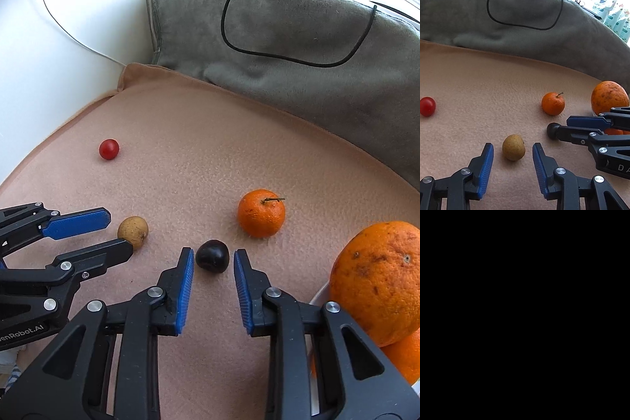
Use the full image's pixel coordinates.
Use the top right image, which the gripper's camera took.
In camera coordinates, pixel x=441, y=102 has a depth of 15.3 cm.
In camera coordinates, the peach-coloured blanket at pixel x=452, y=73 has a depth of 20.0 cm.
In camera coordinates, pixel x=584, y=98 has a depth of 28.3 cm.
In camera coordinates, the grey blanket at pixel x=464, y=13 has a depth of 21.1 cm.
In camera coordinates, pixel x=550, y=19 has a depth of 24.5 cm.
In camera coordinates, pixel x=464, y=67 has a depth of 22.1 cm.
